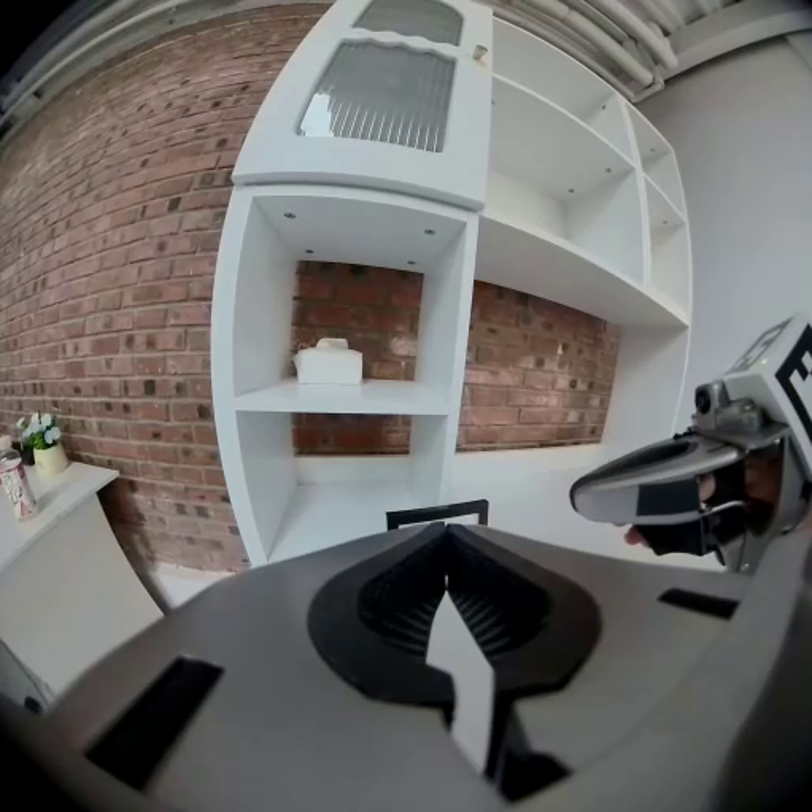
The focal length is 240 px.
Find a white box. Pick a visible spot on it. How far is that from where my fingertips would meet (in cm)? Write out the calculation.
Where the fingertips would meet: at (459, 516), depth: about 11.0 cm
White box: at (328, 363), depth: about 35.0 cm
Ahead = object depth - fingertip depth = 35.0 - 11.0 = 24.0 cm
Right of the fingertips: about -18.7 cm
Down from the fingertips: about -12.0 cm
Straight-line distance = sqrt(ahead^2 + right^2 + down^2) = sqrt(24.0^2 + (-18.7)^2 + (-12.0)^2) = 32.7 cm
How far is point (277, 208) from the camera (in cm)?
20.6
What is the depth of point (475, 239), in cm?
26.2
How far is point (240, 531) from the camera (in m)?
0.250
